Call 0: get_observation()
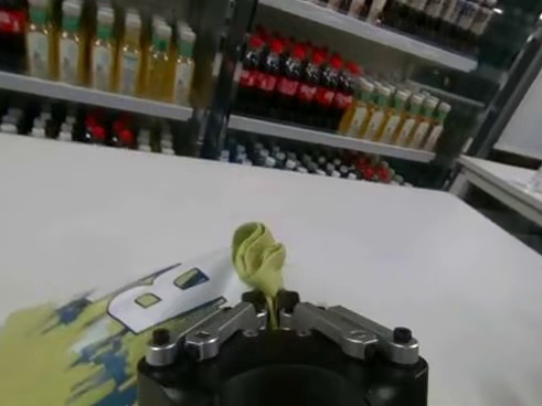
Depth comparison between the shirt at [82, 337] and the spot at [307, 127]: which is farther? spot at [307, 127]
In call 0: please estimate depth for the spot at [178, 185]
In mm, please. 507
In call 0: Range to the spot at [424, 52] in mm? 1251
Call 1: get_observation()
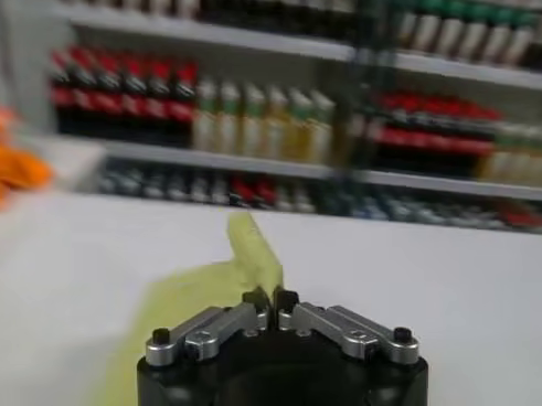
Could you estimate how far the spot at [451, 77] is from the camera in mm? 1444
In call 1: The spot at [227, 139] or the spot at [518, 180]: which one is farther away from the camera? spot at [518, 180]
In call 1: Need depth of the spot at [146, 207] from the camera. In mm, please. 604
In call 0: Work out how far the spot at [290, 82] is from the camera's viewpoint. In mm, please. 1150
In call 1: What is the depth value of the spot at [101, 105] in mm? 1027
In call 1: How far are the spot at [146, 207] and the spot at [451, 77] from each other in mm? 1327
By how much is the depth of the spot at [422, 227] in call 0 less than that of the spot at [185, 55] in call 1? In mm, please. 624
